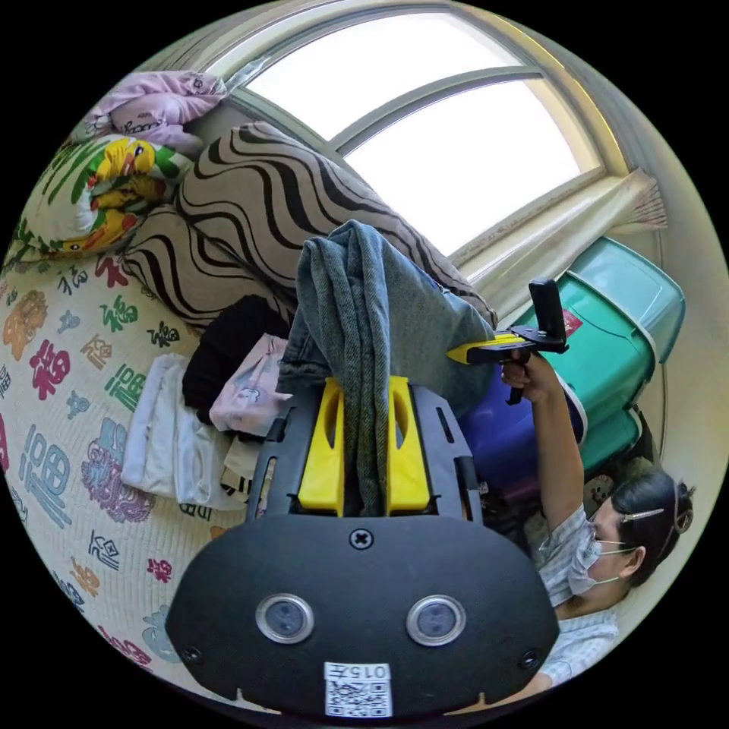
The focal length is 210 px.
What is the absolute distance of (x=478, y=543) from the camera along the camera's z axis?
43mm

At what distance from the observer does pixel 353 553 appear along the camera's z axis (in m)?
0.042

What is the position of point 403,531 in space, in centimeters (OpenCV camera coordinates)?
(0.9, 4.3, 4.7)

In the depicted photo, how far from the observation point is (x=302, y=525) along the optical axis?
48 millimetres

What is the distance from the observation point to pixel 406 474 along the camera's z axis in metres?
0.070

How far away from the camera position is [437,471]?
0.070 metres

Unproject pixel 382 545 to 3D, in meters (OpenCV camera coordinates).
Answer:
(0.004, 0.045, 0.044)

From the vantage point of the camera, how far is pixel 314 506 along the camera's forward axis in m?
0.061

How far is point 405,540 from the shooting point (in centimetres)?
4.5

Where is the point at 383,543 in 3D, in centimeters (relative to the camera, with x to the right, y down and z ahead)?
(0.4, 4.5, 4.5)

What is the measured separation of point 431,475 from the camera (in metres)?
0.069

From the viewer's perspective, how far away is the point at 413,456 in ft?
0.250

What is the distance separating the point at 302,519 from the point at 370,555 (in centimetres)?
2.1
